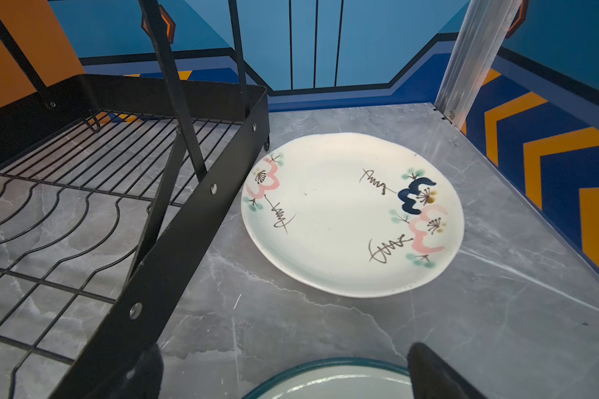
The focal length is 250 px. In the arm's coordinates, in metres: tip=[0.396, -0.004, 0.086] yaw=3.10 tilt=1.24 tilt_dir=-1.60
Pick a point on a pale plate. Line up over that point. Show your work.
Pale plate: pixel (353, 210)
Where the gripper would land: (287, 391)
Gap right in the image: about 0.064 m
Gap up in the image: about 0.139 m
Image right, in the arm's axes = (cos(yaw), sin(yaw)) = (cos(3.10), sin(3.10)) = (-0.999, 0.042)
Image up, in the arm's axes = (-sin(yaw), cos(yaw)) = (-0.042, -0.999)
Move = gap right * image right + gap up * image up = 0.064 * (-0.999, 0.042) + 0.139 * (-0.042, -0.999) = (-0.070, -0.136) m
Goal = tip + move = (0.396, -0.004) + (-0.070, -0.136) = (0.326, -0.140) m
Length of the move = sqrt((-0.070)^2 + (-0.136)^2) = 0.153 m
Lined up before moving (within 0.02 m)? 0.153 >= 0.02, so no
